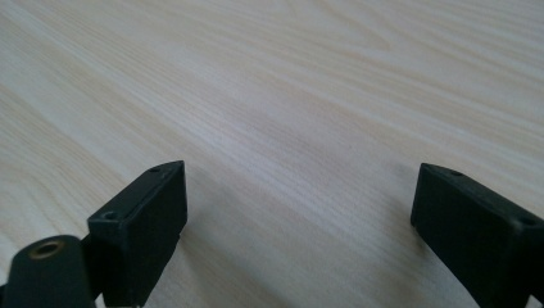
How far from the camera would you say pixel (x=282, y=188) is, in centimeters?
10.9
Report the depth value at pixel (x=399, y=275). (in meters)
0.093
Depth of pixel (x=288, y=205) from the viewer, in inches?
4.1
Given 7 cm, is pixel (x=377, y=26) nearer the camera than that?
no
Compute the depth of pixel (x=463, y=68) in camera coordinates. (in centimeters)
13.9
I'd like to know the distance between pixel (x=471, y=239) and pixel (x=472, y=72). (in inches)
4.3
